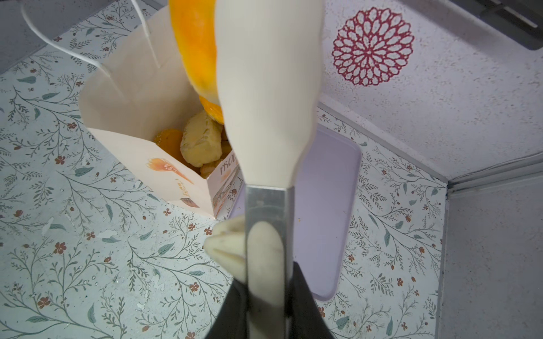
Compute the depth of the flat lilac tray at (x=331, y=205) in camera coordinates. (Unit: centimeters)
46.9 cm from the camera.
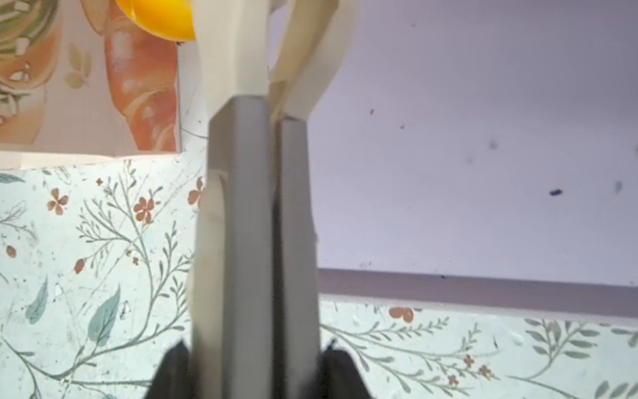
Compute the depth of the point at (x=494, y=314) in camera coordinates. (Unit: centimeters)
23.8 cm from the camera.
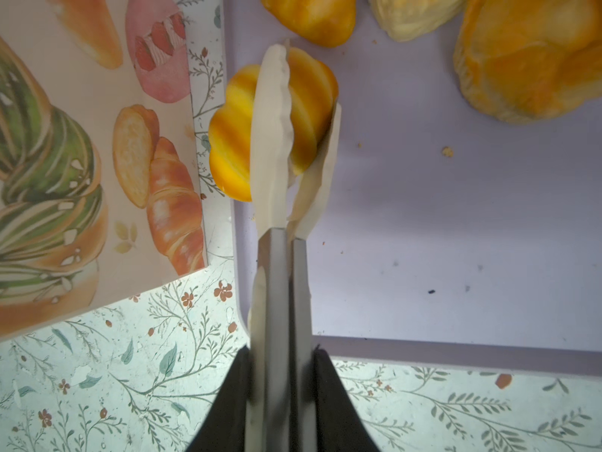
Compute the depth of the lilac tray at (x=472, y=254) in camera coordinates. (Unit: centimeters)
17.4 cm from the camera.
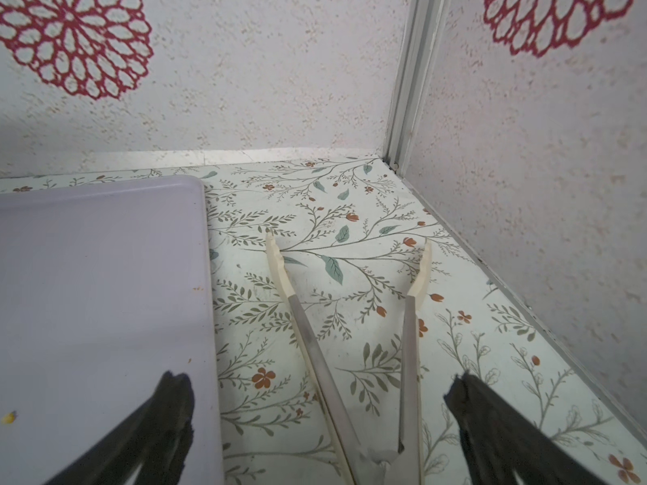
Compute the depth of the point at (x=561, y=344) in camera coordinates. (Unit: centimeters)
27.8 cm from the camera.
